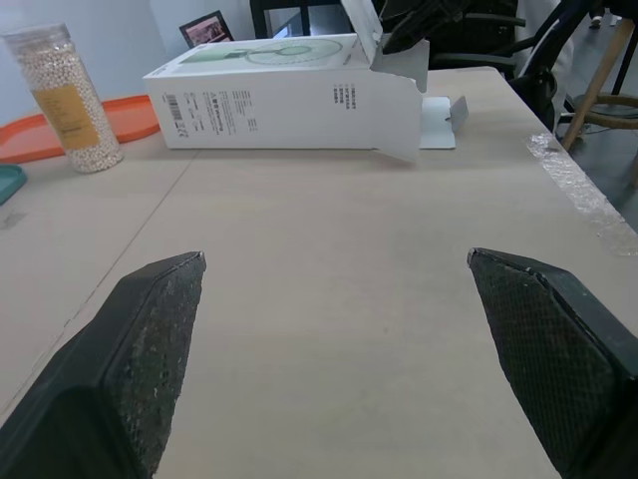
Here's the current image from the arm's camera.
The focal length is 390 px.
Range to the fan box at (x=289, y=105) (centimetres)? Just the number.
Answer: 39.5
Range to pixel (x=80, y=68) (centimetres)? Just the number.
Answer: 39.8
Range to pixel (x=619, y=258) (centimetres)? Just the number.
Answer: 25.3
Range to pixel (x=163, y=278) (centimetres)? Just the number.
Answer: 7.6
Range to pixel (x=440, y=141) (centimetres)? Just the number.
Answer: 40.8
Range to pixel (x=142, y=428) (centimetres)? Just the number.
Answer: 6.4
